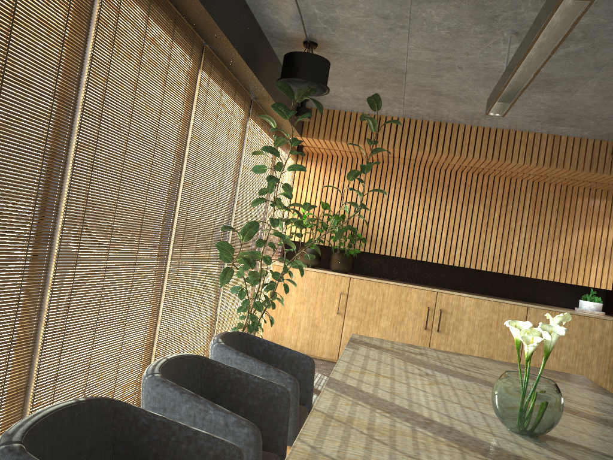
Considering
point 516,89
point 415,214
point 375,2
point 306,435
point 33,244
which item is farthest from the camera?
point 415,214

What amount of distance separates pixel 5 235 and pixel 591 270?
7.67 meters

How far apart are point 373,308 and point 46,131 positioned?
5.70 metres

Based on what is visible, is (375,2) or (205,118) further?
(205,118)

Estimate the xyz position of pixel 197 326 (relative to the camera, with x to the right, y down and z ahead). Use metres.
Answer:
(-1.05, 0.93, 5.11)

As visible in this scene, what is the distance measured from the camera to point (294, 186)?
8486 millimetres

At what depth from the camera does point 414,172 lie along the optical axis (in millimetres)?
8198

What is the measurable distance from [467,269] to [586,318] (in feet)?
5.77

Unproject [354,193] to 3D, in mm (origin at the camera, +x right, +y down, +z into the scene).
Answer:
(756, -578, 8329)

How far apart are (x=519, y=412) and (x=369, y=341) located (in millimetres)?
1986

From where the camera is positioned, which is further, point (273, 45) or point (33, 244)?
point (273, 45)

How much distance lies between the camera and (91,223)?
121 inches

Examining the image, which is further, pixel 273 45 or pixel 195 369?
pixel 273 45

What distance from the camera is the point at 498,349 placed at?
7283 millimetres

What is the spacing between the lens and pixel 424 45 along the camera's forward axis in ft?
15.3

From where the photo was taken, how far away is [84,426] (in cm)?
182

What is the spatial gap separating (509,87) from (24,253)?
3.17m

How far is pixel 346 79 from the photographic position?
5.95m

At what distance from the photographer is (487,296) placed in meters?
7.83

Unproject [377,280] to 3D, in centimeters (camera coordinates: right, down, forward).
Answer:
(101, 71, 758)

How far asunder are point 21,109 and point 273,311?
5751mm

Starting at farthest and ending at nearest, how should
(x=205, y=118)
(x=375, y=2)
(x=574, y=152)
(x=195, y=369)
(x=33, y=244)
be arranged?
(x=574, y=152), (x=205, y=118), (x=375, y=2), (x=195, y=369), (x=33, y=244)

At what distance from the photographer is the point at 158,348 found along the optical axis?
4271mm
